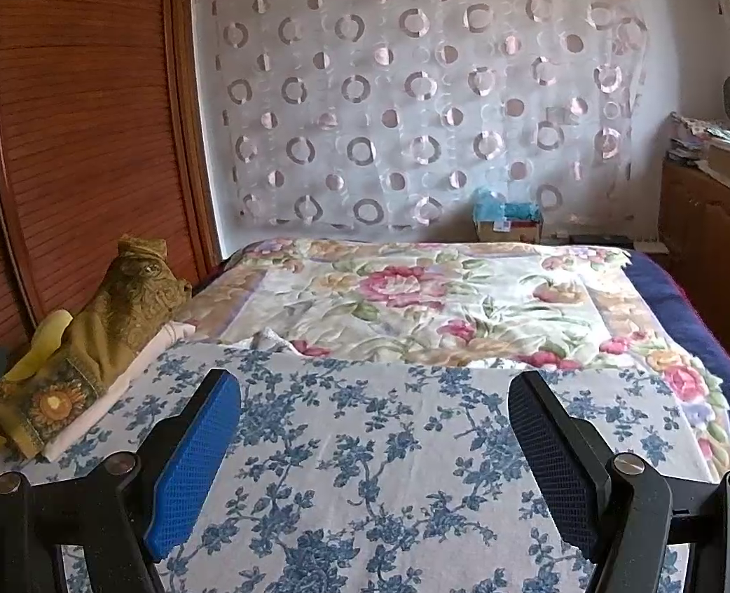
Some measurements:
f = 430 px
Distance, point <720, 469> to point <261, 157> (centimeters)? roughly 226.7cm
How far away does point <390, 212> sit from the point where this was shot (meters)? roughly 2.167m
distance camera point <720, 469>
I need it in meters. roughly 0.458m
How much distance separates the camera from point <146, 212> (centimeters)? roughly 112.2cm
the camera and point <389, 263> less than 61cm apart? no
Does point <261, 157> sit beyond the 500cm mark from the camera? no
